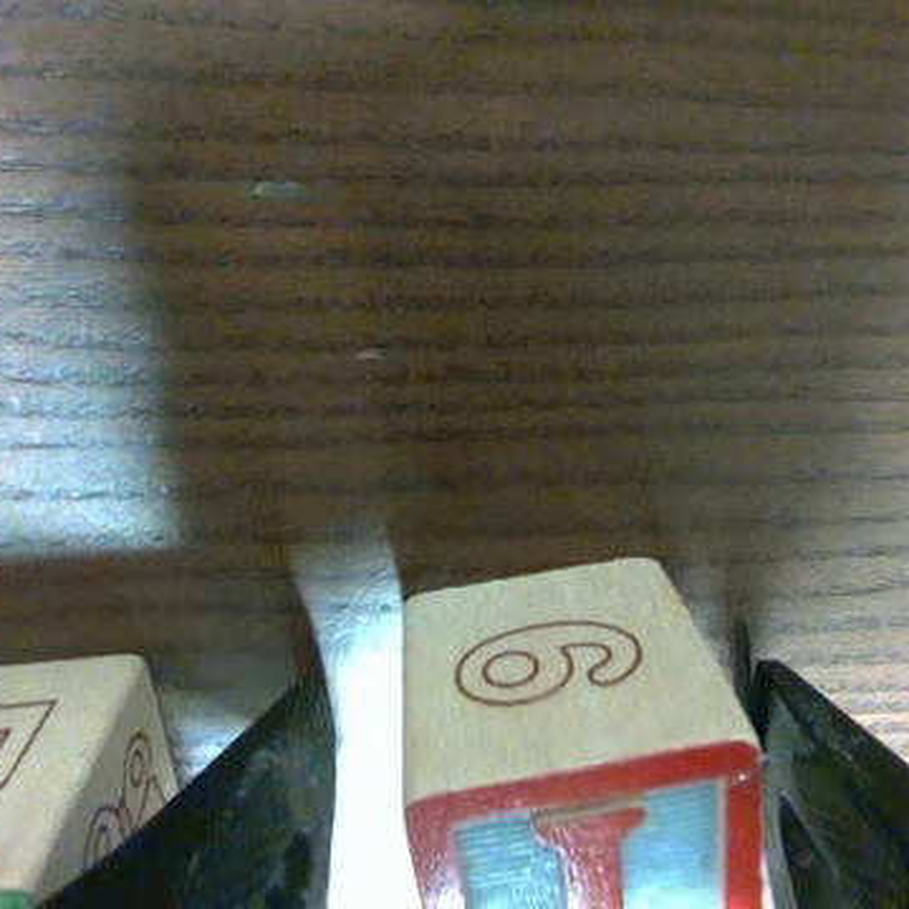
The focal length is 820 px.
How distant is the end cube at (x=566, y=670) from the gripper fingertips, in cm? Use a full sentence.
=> From the fingertips, the distance to the end cube at (x=566, y=670) comes to 2.2 centimeters.
